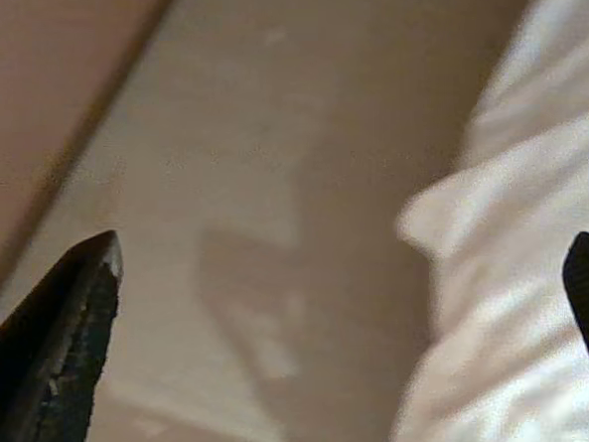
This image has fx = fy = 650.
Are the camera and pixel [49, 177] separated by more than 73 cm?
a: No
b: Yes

b

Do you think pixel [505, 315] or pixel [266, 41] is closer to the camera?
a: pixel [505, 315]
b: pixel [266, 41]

a

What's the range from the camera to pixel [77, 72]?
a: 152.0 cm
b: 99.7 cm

b

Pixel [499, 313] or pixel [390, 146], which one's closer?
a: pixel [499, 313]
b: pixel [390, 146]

a

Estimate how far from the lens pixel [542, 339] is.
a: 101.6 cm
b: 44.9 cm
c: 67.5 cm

b

